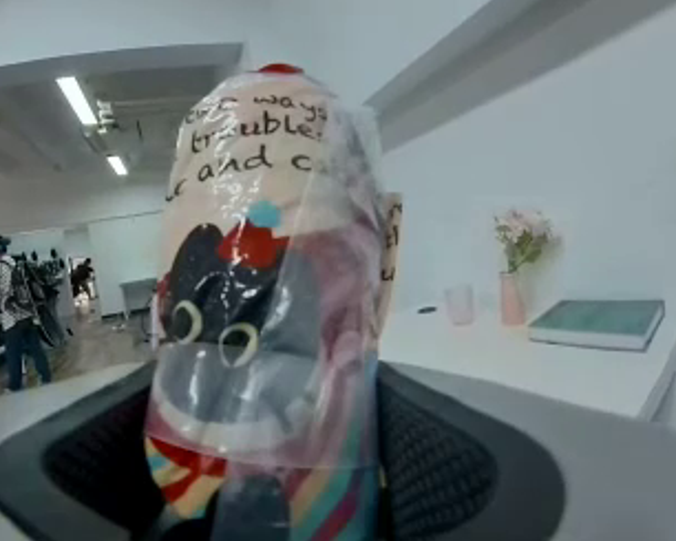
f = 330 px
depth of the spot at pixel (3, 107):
239.4 cm
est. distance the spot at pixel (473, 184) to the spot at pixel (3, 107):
490.2 cm
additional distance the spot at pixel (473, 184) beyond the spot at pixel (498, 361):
26.6 cm
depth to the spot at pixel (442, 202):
108.1 cm
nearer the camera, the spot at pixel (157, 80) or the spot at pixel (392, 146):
the spot at pixel (392, 146)
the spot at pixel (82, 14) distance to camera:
98.4 cm
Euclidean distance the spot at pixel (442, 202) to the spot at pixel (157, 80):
333.3 cm
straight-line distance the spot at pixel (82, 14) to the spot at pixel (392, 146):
162.0 cm
